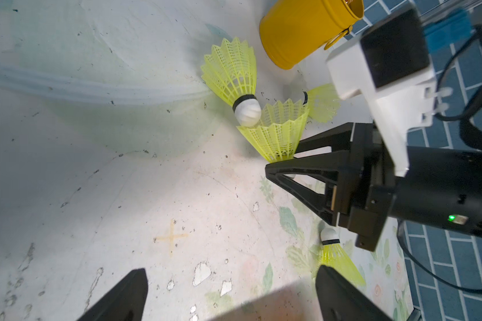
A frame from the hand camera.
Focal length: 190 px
the partly hidden shuttlecock seen at (x=228, y=68) camera depth: 20.7 cm
the yellow cup camera depth: 25.4 cm
fingers-to-yellow cup vertical offset, tool frame: up by 13.3 cm
the yellow cup lateral offset from jaws: right by 10.5 cm
Image-frame vertical shift to point the jaws at the partly hidden shuttlecock seen at (x=228, y=68): up
